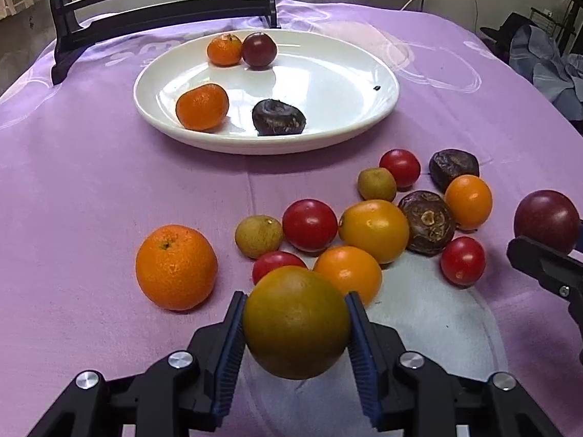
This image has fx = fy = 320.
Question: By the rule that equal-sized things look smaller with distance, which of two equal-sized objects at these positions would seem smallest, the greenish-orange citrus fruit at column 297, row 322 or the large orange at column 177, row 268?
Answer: the large orange

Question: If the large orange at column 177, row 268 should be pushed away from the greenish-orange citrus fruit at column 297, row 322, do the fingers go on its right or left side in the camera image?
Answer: right

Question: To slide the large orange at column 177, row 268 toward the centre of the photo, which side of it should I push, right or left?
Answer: left

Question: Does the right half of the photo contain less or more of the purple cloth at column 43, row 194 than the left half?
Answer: less

